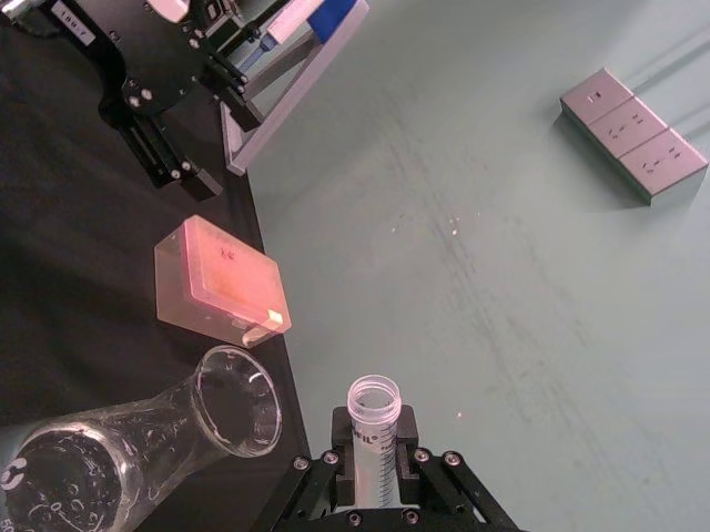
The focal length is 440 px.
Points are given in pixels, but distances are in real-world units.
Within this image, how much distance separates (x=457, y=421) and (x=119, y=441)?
63.8 centimetres

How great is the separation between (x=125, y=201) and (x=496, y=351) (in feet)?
1.942

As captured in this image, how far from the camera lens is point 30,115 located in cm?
35.5

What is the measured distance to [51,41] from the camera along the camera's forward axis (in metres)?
0.430

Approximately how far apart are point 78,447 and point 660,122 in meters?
0.849

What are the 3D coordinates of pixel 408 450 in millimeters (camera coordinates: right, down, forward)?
(18, 61, 143)

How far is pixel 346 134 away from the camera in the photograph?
1.086 m

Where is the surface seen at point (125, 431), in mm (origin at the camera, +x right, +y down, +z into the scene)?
(-91, 66, 174)

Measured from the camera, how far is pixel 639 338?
0.633 meters

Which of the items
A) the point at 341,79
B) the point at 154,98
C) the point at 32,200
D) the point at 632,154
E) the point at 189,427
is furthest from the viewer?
the point at 341,79

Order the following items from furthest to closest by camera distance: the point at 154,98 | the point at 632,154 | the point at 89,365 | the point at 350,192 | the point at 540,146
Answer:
the point at 350,192, the point at 540,146, the point at 632,154, the point at 89,365, the point at 154,98

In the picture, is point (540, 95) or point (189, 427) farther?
point (540, 95)

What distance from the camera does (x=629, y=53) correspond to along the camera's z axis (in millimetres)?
793

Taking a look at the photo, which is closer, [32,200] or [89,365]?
[89,365]

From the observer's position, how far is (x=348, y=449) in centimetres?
14.2

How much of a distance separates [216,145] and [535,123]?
598mm

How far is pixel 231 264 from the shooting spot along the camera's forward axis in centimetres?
39.3

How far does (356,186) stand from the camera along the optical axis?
3.309ft

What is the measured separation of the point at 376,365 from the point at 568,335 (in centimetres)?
33.9

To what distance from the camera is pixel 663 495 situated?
559mm

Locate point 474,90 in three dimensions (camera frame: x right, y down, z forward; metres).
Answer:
(0.260, -0.381, 0.937)

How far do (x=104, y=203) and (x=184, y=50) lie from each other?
17.7 centimetres
